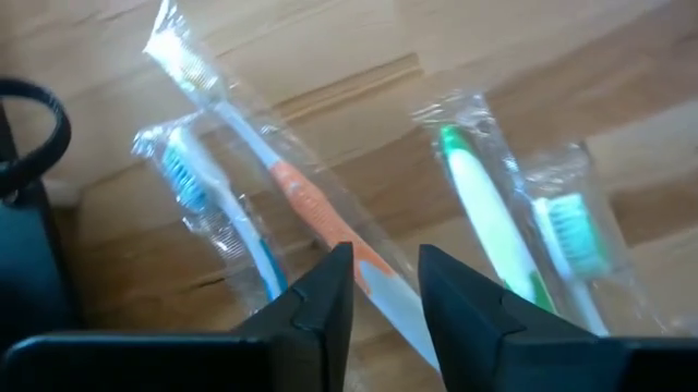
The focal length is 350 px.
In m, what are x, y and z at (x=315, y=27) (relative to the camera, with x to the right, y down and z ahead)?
(-0.014, -0.068, 0.139)

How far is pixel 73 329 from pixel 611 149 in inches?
8.20

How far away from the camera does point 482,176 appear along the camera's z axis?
0.429 feet

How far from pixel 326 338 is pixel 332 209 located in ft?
0.27

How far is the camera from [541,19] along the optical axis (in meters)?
0.13

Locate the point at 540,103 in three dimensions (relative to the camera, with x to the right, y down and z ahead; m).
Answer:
(0.072, -0.036, 0.134)

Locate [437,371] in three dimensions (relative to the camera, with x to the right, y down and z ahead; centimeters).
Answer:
(3.3, 6.6, 13.3)

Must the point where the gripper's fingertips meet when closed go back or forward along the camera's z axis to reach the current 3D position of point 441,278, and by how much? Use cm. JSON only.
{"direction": "back", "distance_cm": 3.1}

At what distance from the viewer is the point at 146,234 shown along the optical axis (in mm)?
141

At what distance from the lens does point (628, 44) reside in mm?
132

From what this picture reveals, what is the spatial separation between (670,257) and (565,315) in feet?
0.15

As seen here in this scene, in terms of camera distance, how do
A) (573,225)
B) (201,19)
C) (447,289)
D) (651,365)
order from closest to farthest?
1. (651,365)
2. (447,289)
3. (573,225)
4. (201,19)

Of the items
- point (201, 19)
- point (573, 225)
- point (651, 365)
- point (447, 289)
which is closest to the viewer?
point (651, 365)

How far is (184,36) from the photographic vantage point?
0.465ft

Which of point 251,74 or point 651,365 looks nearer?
point 651,365

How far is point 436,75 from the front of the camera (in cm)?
13.6

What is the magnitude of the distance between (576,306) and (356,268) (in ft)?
0.27

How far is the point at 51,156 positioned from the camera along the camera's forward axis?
119 mm

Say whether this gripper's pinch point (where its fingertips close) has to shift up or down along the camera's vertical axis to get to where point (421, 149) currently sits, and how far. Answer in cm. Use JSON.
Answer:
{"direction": "up", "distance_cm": 3.8}

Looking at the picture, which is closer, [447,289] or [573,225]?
[447,289]

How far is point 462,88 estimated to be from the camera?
136 millimetres

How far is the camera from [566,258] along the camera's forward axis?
121 millimetres

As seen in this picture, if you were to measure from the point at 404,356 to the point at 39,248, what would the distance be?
0.452ft

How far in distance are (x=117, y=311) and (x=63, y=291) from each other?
0.077 feet

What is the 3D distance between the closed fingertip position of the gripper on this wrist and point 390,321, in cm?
3.7

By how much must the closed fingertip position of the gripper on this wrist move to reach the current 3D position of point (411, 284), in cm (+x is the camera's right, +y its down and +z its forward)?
(1.3, 1.4, 2.5)

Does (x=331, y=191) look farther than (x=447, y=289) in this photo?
Yes
